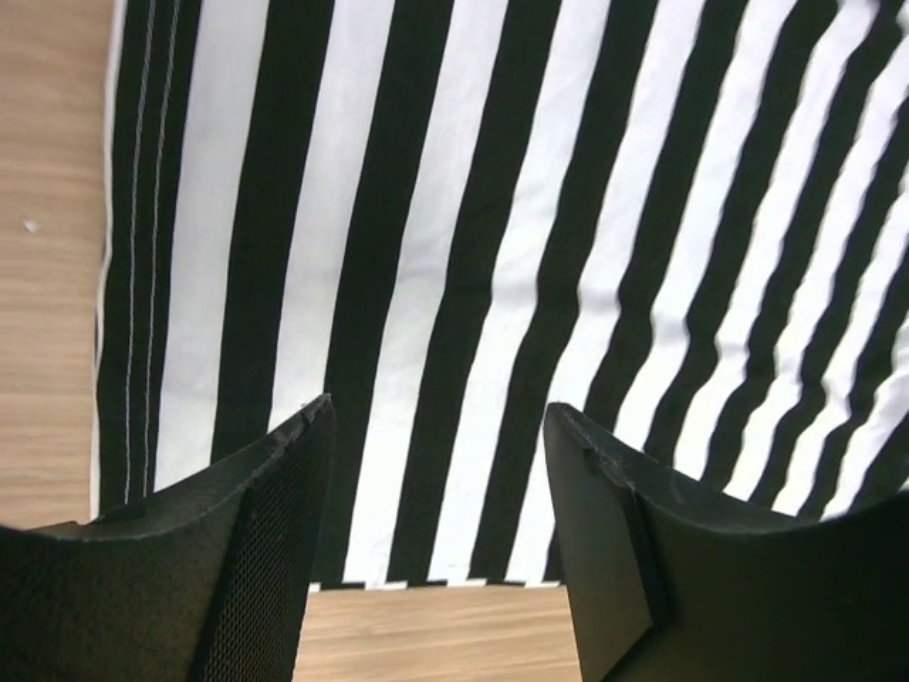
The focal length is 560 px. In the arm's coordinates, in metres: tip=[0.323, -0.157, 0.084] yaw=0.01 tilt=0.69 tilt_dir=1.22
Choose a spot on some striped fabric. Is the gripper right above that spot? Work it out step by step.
Striped fabric: pixel (456, 216)
Where the gripper would land: (393, 348)
Offset right in the image ≈ 0.025 m
Offset up in the image ≈ 0.051 m
Image right, in the arm's axes = (cos(yaw), sin(yaw)) = (cos(0.01), sin(0.01)) = (1.000, 0.010)
Image up, in the arm's axes = (-sin(yaw), cos(yaw)) = (-0.010, 1.000)
Move = offset right × image right + offset up × image up = 0.025 × (1.000, 0.010) + 0.051 × (-0.010, 1.000) = (0.024, 0.051) m
Target = tip + move = (0.323, -0.157) + (0.024, 0.051) = (0.347, -0.106) m
Length of the move = √(0.024² + 0.051²) = 0.056 m
Lined up (within 0.02 m)? 0.056 ≥ 0.02, so no
